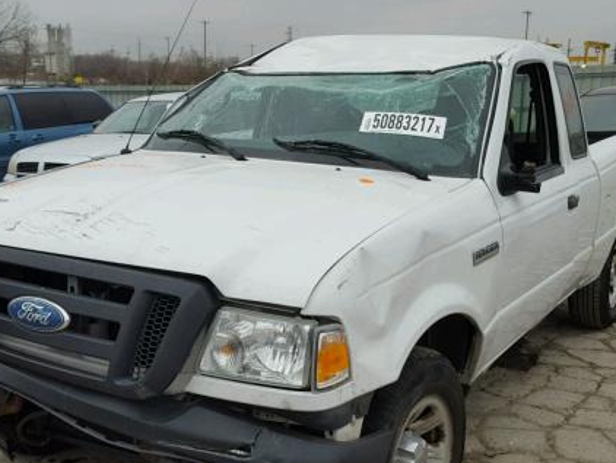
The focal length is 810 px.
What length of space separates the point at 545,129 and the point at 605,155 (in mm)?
1010

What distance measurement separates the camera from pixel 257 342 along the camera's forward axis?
2337 mm

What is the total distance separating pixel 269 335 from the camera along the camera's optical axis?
2327mm

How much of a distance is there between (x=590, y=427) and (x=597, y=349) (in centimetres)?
139

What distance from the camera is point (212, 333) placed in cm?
237

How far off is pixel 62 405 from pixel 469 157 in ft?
6.29

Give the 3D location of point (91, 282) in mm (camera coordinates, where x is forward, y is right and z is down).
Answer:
(2534, -684, 161)

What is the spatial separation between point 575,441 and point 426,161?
5.51ft

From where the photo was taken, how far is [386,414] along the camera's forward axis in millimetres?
2576

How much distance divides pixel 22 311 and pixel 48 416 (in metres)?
0.48

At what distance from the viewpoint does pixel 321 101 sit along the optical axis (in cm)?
384

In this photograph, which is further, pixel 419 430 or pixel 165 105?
pixel 165 105

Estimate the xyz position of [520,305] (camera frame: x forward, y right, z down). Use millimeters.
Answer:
(3785, 987, 347)

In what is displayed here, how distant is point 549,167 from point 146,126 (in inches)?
272

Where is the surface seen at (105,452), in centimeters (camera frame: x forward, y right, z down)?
(277, -70, 77)

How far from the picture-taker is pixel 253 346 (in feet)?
7.68

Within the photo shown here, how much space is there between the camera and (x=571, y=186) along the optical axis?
4339 mm

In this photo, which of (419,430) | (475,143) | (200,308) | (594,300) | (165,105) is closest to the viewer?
(200,308)

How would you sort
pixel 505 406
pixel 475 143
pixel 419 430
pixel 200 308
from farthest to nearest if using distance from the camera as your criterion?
pixel 505 406 → pixel 475 143 → pixel 419 430 → pixel 200 308

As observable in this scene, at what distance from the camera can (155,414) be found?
2423 millimetres

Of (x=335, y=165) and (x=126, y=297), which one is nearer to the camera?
(x=126, y=297)

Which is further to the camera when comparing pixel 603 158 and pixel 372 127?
pixel 603 158

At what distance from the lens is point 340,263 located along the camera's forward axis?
241 centimetres
